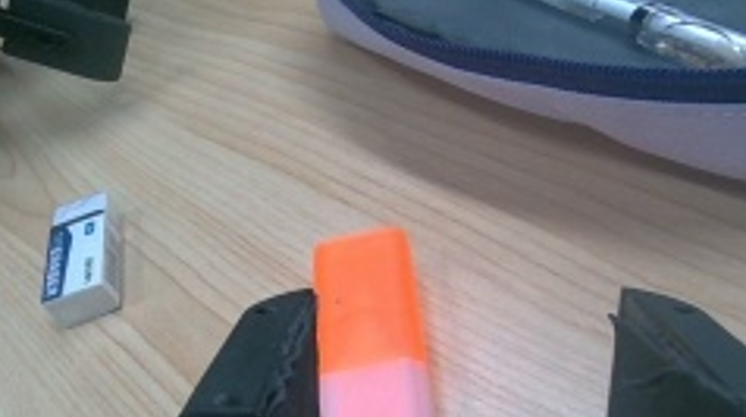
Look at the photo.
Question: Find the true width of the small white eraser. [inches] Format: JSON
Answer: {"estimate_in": 0.8}

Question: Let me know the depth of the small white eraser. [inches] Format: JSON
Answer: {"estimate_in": 7.3}

